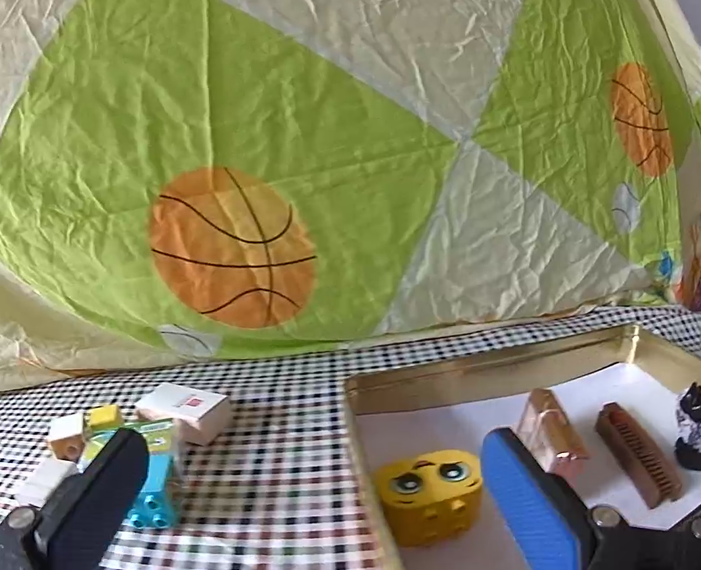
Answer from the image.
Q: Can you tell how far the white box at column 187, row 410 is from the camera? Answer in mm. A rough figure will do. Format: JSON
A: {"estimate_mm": 288}
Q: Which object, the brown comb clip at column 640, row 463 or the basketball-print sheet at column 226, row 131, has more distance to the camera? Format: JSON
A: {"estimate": "basketball-print sheet"}
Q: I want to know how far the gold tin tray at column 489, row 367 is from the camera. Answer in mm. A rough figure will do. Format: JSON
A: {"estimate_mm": 298}
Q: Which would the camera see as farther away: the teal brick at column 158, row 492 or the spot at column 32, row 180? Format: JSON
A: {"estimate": "spot at column 32, row 180"}
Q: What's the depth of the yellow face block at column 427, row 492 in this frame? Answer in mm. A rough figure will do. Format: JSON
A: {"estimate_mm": 178}
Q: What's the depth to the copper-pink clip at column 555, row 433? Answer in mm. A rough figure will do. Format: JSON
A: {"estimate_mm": 193}
